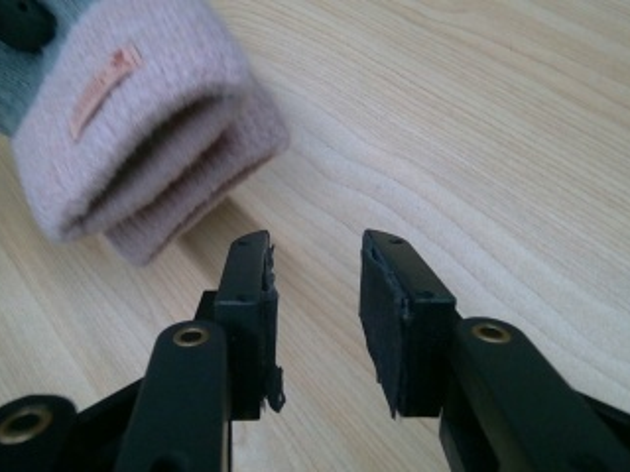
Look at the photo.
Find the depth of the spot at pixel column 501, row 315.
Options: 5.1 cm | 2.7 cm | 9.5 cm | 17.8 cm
17.8 cm
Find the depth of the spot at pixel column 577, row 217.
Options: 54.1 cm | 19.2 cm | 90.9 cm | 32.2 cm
19.2 cm
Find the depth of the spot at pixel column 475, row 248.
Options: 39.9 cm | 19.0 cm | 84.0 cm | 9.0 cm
19.0 cm
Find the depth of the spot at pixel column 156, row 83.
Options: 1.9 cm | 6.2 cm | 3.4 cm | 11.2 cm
11.2 cm
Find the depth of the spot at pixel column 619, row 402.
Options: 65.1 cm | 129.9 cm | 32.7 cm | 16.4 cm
16.4 cm
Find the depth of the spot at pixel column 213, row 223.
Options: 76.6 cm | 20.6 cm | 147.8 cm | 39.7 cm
20.6 cm
